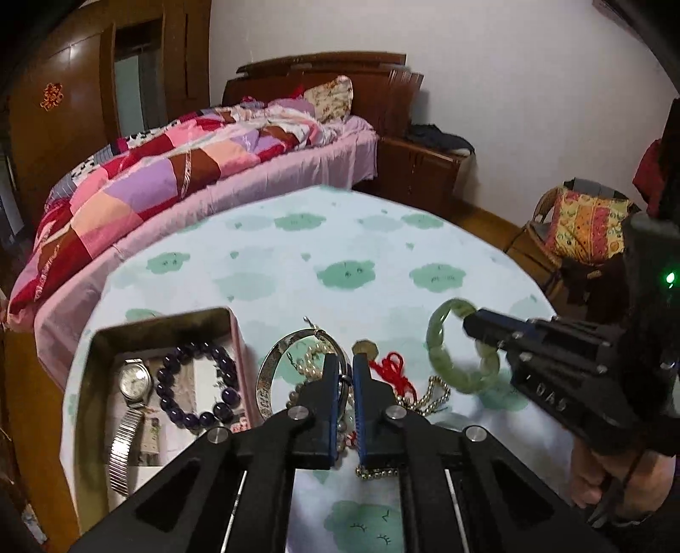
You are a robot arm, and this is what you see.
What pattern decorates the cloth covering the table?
Green cloud shapes
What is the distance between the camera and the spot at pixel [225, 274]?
11 inches
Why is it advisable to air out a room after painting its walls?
Fresh air helps to disperse the paint fumes and assists the paint in drying.
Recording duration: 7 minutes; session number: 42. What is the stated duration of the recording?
The stated duration of the recording is 7 minutes.
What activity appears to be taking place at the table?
Sorting jewellery with grippers
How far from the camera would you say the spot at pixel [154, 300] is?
10 inches
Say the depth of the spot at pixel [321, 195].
16 inches
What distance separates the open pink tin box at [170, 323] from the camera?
7 inches
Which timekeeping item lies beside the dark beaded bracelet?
A wristwatch
